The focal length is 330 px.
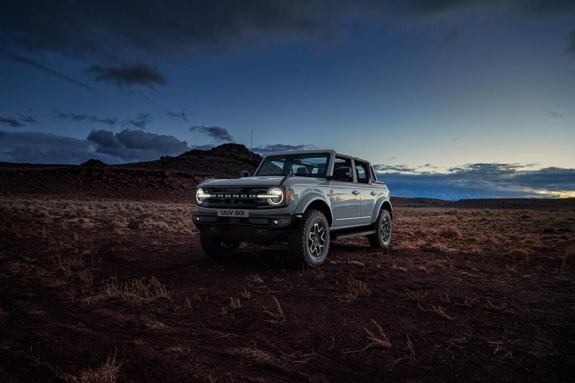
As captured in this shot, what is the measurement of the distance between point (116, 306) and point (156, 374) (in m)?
1.94

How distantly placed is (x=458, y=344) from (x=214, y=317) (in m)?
2.63

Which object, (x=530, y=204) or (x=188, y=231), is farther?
(x=530, y=204)

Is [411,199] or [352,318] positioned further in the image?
[411,199]

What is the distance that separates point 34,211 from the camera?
15.0m

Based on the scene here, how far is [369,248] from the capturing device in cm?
856

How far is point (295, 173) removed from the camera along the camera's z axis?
6945mm

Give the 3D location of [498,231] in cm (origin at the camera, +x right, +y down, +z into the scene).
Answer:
(837, 160, 1309)

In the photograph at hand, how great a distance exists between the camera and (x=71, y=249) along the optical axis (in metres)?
7.96

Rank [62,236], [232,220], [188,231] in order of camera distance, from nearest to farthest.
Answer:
[232,220]
[62,236]
[188,231]

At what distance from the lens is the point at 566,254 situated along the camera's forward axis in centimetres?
723

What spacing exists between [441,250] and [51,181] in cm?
3480

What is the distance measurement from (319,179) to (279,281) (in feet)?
6.76

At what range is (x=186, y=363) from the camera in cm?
296

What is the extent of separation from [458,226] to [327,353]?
15.2 meters

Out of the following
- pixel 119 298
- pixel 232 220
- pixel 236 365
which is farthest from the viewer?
pixel 232 220

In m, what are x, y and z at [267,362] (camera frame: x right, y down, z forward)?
(-0.18, 1.53, 2.95)

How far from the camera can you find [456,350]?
3.09 m

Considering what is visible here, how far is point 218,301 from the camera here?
4.42m

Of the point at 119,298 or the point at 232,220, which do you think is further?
the point at 232,220

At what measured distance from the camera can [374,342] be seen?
323 cm

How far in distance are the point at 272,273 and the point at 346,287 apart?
4.70 feet

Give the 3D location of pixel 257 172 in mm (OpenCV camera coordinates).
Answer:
(-662, -409, 7270)
